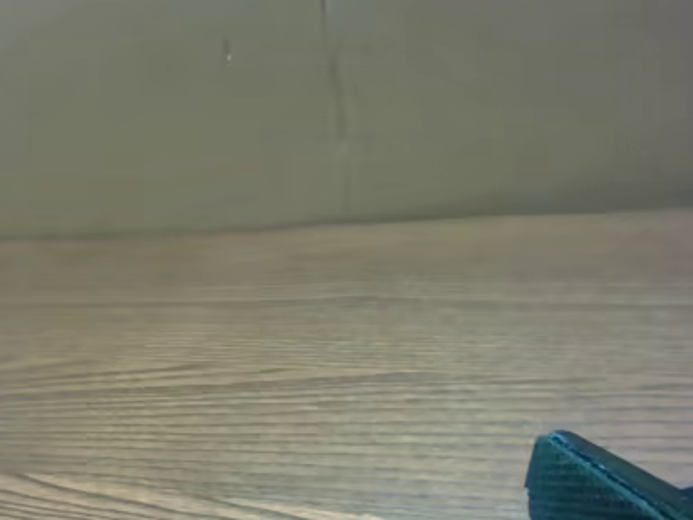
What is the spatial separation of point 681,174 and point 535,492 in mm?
561

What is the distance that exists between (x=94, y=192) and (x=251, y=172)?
0.207m

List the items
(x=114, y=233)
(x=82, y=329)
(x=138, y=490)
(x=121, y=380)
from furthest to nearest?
(x=114, y=233) > (x=82, y=329) > (x=121, y=380) > (x=138, y=490)

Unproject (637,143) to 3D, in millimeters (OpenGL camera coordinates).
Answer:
(258, 106, -569)

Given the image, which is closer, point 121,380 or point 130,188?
point 121,380

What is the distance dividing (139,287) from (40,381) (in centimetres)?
15.1

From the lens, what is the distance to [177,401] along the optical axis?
0.408 meters

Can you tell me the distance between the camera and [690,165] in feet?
1.883

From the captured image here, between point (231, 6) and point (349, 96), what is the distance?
141 mm

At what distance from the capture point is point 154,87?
59.1 cm

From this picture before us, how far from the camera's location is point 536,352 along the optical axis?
1.378 feet

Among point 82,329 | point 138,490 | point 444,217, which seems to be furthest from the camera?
point 444,217

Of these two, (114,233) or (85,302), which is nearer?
(85,302)

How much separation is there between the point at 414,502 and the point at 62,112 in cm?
55.4

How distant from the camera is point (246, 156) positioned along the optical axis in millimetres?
622

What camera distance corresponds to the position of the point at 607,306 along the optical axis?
45.9 centimetres

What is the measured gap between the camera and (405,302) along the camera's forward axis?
1.620ft

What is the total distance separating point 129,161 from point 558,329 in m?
0.475

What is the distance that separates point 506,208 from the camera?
0.621m

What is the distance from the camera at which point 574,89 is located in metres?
0.550

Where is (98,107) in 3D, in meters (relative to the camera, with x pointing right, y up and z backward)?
(-0.275, 0.170, -0.612)

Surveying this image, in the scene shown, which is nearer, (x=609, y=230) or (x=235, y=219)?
(x=609, y=230)

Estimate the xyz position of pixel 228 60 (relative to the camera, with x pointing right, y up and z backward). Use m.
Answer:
(-0.118, 0.198, -0.566)
